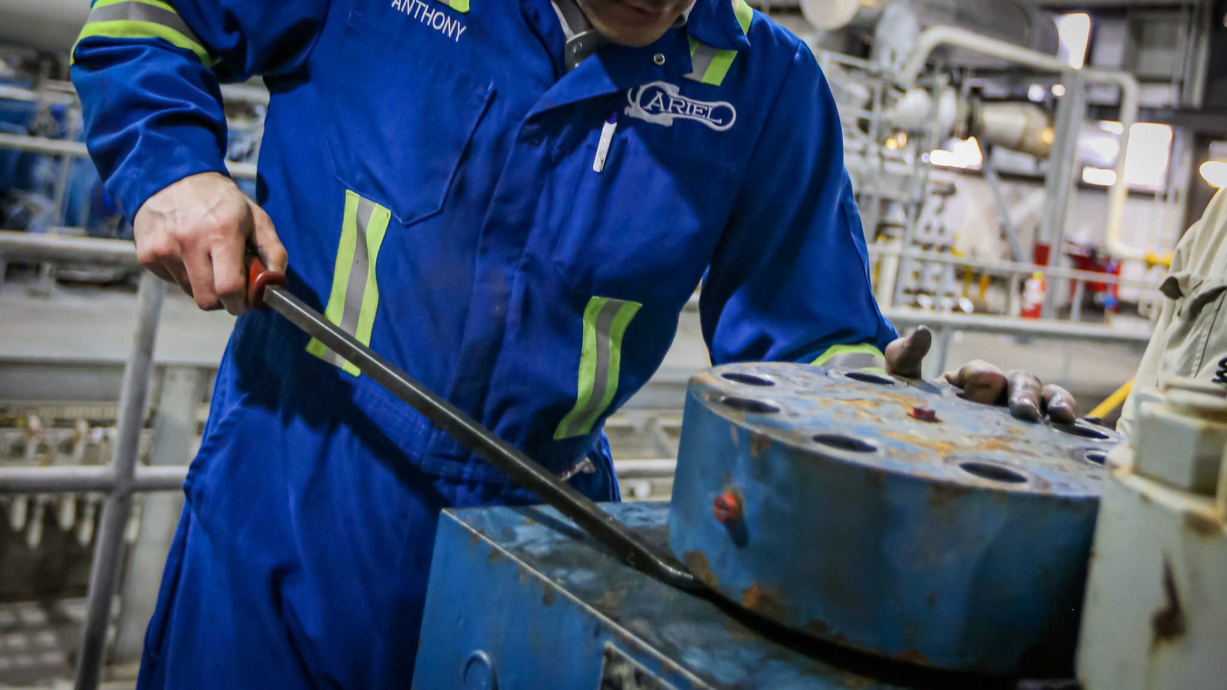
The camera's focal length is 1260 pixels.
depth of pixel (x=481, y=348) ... 131 cm
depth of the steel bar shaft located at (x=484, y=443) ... 114 cm
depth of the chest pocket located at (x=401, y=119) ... 134 cm
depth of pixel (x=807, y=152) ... 147 cm
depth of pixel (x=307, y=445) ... 134 cm
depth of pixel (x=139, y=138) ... 129 cm
